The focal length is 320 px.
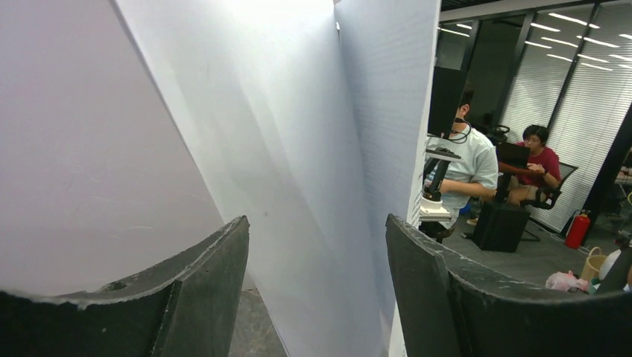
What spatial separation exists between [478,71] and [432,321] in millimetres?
5104

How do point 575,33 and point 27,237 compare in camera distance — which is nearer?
point 27,237

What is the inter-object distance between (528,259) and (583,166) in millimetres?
1602

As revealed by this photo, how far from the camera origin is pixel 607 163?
3.515 m

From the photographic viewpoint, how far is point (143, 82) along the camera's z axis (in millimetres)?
716

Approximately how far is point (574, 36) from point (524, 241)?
2.752 meters

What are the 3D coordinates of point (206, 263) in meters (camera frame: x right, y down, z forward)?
(-0.034, 0.025, 0.094)

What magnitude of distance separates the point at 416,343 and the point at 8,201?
96.4cm

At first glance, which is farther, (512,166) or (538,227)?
(538,227)

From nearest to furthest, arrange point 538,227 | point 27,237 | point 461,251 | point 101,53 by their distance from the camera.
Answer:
point 101,53 → point 27,237 → point 461,251 → point 538,227

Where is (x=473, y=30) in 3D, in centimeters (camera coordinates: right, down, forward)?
(205.9, -203.1, 433.4)

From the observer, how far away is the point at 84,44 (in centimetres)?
66.5

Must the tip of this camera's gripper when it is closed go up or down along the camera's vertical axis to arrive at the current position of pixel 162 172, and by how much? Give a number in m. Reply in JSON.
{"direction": "up", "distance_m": 0.035}

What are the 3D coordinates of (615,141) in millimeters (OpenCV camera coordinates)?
(3209, -418, 3493)

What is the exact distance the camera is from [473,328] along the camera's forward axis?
6.4 cm

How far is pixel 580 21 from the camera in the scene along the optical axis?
3.974 metres

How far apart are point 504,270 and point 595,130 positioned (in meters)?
2.310

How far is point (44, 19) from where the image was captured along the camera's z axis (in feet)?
2.084

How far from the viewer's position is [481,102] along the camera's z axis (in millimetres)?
4546

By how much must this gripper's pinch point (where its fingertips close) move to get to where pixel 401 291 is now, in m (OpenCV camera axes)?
(0.032, 0.023, -0.030)

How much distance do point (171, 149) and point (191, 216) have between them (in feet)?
0.608

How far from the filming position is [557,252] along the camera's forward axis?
318.2 cm

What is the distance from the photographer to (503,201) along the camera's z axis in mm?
3200

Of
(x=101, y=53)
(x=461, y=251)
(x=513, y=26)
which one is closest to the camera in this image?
(x=101, y=53)

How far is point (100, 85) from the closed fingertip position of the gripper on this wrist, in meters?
0.760

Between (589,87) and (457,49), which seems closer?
(589,87)

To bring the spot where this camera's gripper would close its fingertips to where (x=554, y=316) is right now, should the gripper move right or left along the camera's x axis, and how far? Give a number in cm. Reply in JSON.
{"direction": "right", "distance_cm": 3.5}
